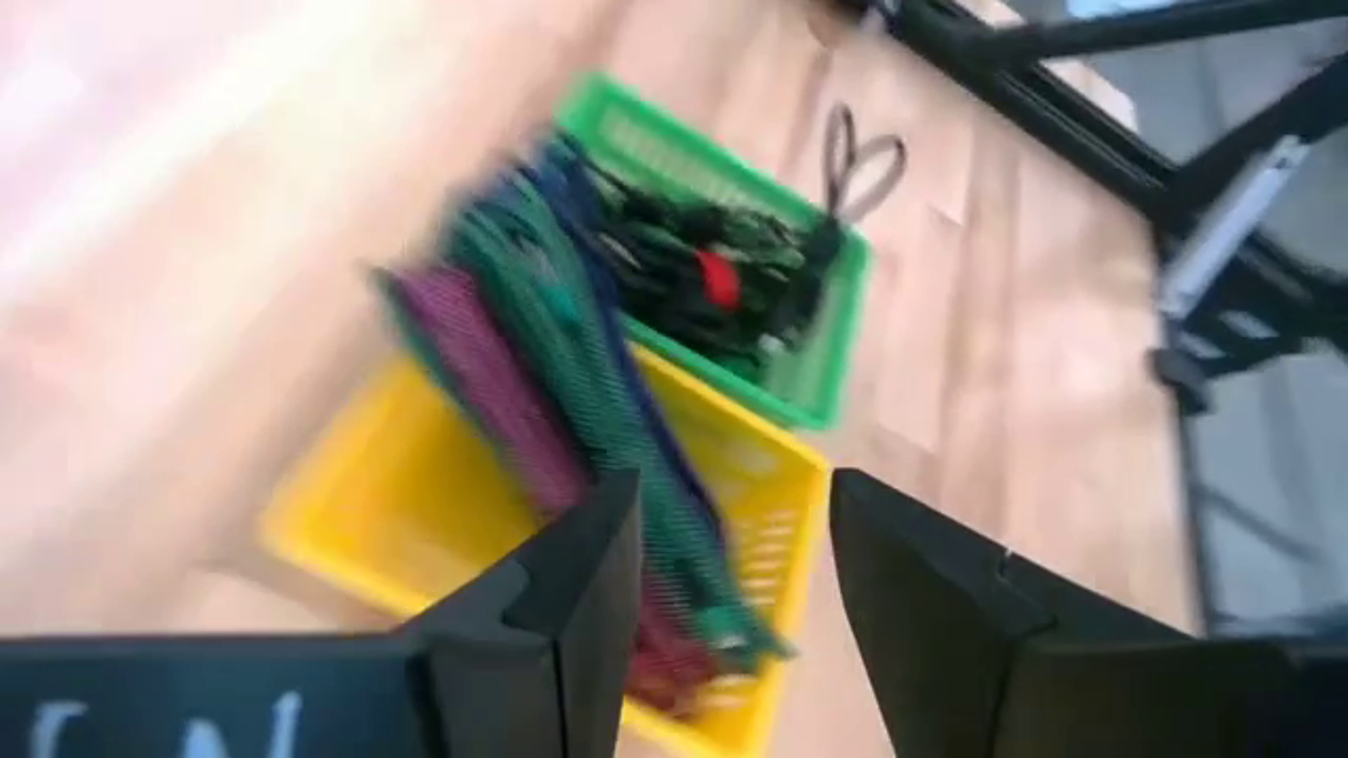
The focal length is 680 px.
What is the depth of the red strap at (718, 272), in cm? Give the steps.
Physical size ≈ 2.5 cm
Edge pixels: (714, 253), (728, 308)
Size in pixels = √((728 - 714)² + (308 - 253)²) = 57 px
Depth = focal length · physical size / size in pixels = 680 · 2.5 / 57 = 29.8 cm
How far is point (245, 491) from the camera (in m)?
0.225
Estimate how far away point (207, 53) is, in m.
0.286
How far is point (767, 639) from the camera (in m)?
0.216
